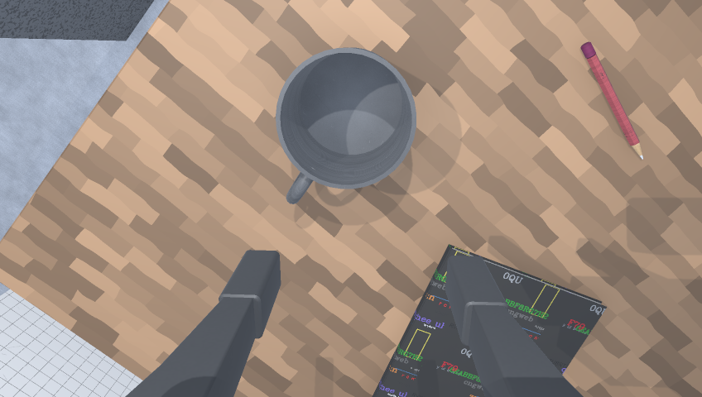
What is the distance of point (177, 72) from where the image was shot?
378 mm

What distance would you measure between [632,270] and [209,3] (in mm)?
440

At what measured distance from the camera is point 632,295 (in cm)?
42.9

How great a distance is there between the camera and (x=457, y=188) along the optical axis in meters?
0.401

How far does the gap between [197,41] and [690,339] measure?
53.4 cm

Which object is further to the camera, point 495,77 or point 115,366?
point 115,366

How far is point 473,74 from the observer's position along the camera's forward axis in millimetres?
370

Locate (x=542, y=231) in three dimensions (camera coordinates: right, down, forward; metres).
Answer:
(0.175, 0.031, 0.412)

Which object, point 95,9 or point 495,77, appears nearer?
point 495,77

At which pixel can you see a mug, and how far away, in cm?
(344,120), 38.2 cm

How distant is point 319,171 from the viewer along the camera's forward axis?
32.0cm

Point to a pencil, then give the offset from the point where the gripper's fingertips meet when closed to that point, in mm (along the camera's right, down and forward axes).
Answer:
(611, 97), offset (206, -104, 230)

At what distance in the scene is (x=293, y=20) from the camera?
362 mm

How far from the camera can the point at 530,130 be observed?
383mm

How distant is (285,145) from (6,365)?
51.9 cm

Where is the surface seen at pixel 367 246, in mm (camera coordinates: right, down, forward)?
(16, 45, 423)

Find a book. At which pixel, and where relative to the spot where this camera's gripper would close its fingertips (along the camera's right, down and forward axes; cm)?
[450,363], offset (9.5, 14.2, 31.4)

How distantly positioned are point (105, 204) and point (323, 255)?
20.7 centimetres

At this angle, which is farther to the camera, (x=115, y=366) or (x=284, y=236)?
(x=115, y=366)

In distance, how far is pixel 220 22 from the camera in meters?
0.365
